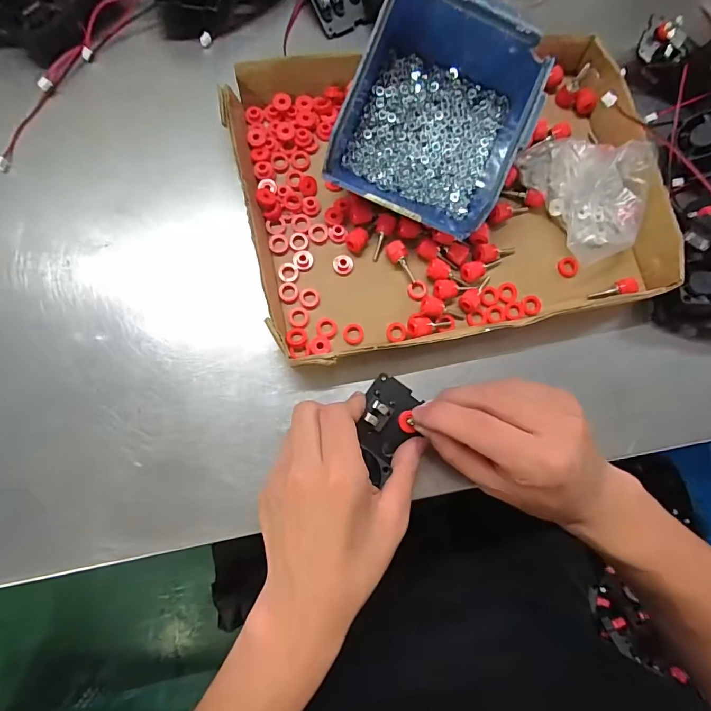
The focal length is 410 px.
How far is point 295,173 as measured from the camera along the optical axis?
334 mm

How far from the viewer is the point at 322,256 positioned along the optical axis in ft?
1.078

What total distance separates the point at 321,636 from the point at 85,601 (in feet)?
3.739

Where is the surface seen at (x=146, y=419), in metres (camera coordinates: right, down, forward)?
(-0.153, 0.047, 0.302)

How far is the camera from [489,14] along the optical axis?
272 millimetres

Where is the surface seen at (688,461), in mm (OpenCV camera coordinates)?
(699, 223, 867)

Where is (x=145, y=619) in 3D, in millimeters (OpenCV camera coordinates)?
(-543, 682, 1069)

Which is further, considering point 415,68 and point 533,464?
point 415,68

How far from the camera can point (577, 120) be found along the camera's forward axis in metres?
0.368

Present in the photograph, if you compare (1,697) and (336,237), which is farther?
(1,697)

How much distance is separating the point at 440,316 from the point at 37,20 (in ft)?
1.264

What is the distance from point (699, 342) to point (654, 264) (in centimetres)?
7.8

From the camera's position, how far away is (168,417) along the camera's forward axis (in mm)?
304

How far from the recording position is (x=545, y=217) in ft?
1.149

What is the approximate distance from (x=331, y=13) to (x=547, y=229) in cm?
26.2

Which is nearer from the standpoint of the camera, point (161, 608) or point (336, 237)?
point (336, 237)

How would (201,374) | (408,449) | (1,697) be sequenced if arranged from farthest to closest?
(1,697) > (201,374) > (408,449)

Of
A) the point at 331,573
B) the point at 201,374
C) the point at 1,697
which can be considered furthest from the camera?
the point at 1,697

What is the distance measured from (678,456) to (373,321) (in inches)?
35.90

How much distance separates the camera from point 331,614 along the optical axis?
22.6 centimetres

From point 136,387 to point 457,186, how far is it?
0.292m

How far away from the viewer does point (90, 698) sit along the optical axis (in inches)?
39.12

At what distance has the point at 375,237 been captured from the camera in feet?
1.084
